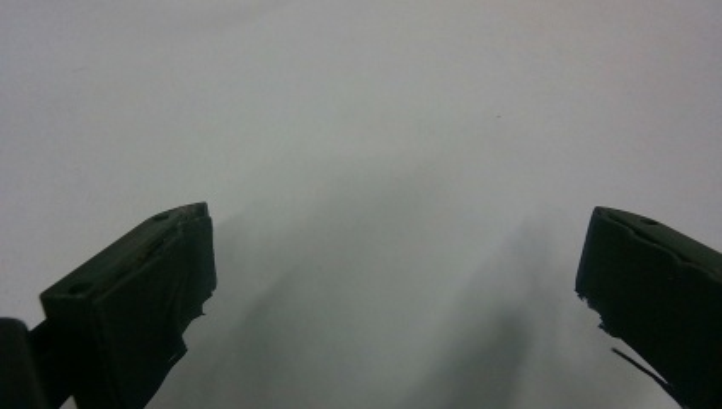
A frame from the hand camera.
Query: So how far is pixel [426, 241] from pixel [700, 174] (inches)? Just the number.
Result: 4.3
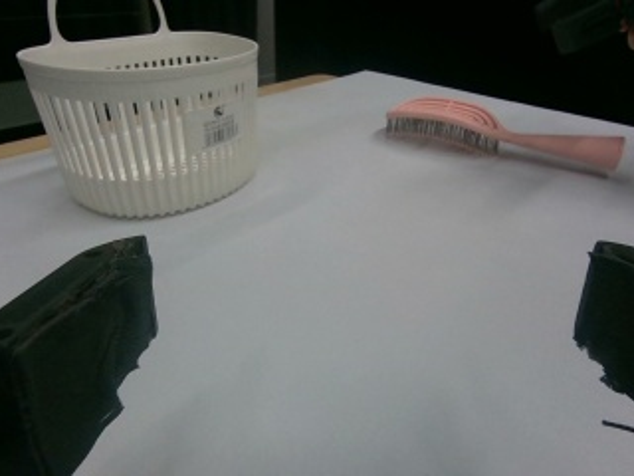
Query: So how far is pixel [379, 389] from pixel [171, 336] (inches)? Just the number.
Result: 4.1
